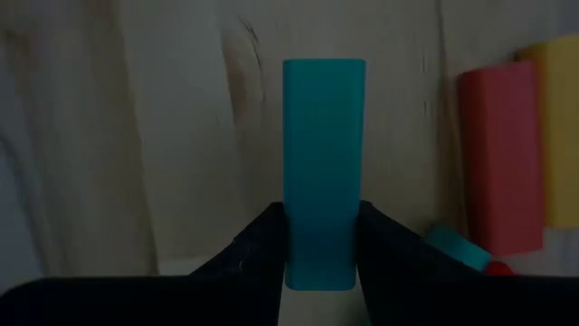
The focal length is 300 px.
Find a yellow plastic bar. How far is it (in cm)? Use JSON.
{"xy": [560, 128], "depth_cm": 11.5}
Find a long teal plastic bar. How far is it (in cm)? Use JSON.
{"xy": [325, 163], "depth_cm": 8.8}
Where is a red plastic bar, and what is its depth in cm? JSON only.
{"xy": [499, 158], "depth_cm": 11.8}
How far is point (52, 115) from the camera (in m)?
0.130
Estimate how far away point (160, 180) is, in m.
0.134
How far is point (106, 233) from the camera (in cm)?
13.7
